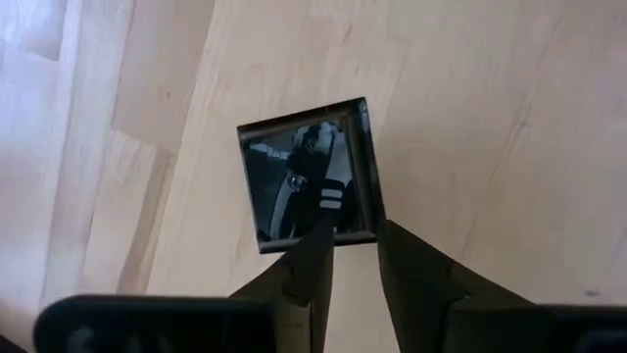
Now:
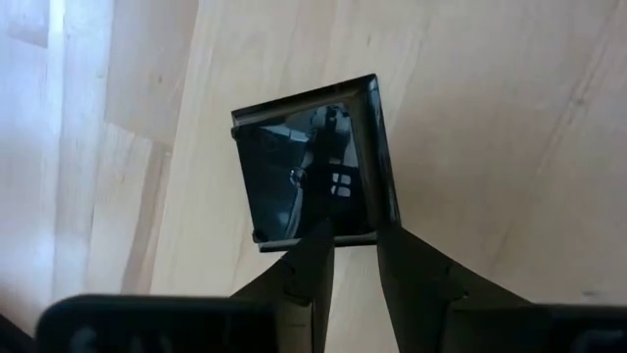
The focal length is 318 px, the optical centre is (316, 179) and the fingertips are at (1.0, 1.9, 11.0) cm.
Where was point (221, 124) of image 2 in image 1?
[225, 136]
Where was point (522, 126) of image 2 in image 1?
[480, 143]
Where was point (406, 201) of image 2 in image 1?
[391, 204]
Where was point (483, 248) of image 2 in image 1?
[454, 245]
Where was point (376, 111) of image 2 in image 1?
[365, 128]
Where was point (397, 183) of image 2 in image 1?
[383, 190]
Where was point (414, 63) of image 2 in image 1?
[395, 90]
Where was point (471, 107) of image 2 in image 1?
[440, 127]
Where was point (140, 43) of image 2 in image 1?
[151, 61]
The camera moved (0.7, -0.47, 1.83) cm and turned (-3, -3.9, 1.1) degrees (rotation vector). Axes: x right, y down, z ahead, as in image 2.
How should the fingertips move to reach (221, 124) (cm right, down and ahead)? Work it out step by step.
Same point in image 1: (225, 136)
Lens distortion: small
With the camera's turn undone = (225, 136) rotated by (3, 3.9, -1.1) degrees = (246, 121)
Shift in x = 246 - 221 = 25 px
Pixels from centre = 246 - 316 = -70 px
Depth = (focal length · move right - pixels from centre · move ahead) / shift = (318 · 0.7 - (-70) · 1.83) / 25 = (222.6 - (-128.1)) / 25 = 350.7 / 25 = 14.0 cm
Right of the camera = (x - centre x) · depth / focal length = (221 - 316) · 14.0 / 318 = -4.2 cm
Down from the camera = (y - centre y) · depth / focal length = (124 - 179) · 14.0 / 318 = -2.4 cm
Offset = (right, down, depth) - fingertips = (-4.2, -2.4, 14.0) - (1.0, 1.9, 11.0) = (-5.2, -4.3, 3.0) cm
Between the fingers? no
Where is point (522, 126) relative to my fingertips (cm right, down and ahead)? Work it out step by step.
Same point in image 1: (480, 143)
Lens distortion: small
With the camera's turn undone = (480, 143) rotated by (3, 3.9, -1.1) degrees = (509, 121)
Shift in x = 509 - 522 = -13 px
Pixels from centre = 509 - 316 = 193 px
Depth = (focal length · move right - pixels from centre · move ahead) / shift = (318 · 0.7 - 193 · 1.83) / (-13) = (222.6 - 353.19) / (-13) = -130.59 / (-13) = 10.0 cm
Right of the camera = (x - centre x) · depth / focal length = (522 - 316) · 10.0 / 318 = 6.5 cm
Down from the camera = (y - centre y) · depth / focal length = (126 - 179) · 10.0 / 318 = -1.7 cm
Offset = (right, down, depth) - fingertips = (6.5, -1.7, 10.0) - (1.0, 1.9, 11.0) = (5.5, -3.6, -1.0) cm
Between the fingers? no
